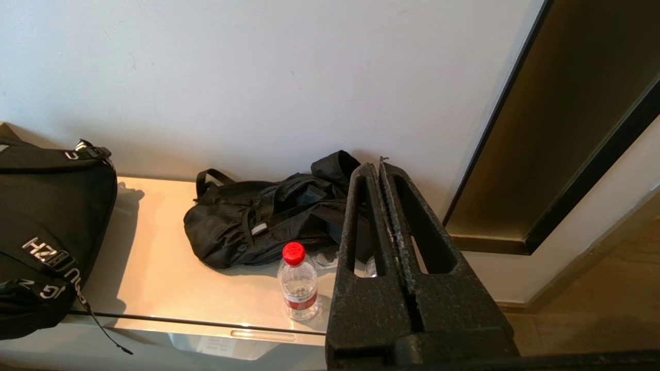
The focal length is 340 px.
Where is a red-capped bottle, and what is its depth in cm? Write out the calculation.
Position in the image: (296, 273)
Endpoints: (280, 285), (316, 276)
Size in the image = sqrt((316 - 280)^2 + (285 - 276)^2) = 37 px
Physical size: about 5.9 cm
Distance = focal length * physical size / size in the image = 340 * 5.9 / 37 = 54.2 cm
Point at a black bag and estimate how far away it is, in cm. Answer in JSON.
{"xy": [58, 183], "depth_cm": 63.2}
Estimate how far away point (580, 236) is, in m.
0.933
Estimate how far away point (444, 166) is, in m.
0.767
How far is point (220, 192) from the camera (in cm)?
76.8
